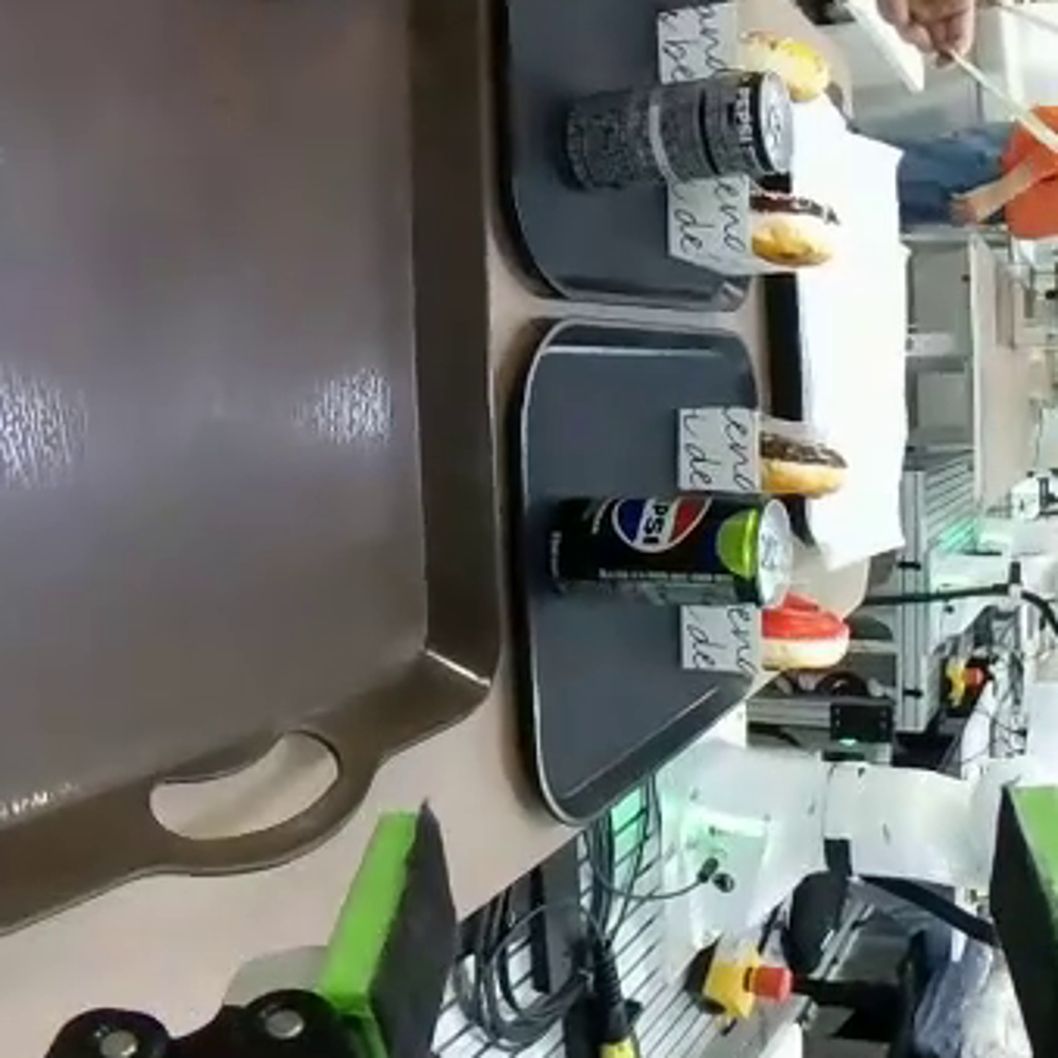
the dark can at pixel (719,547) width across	2.0 inches.
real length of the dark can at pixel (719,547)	4.6 inches.
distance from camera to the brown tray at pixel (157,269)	12.9 inches.
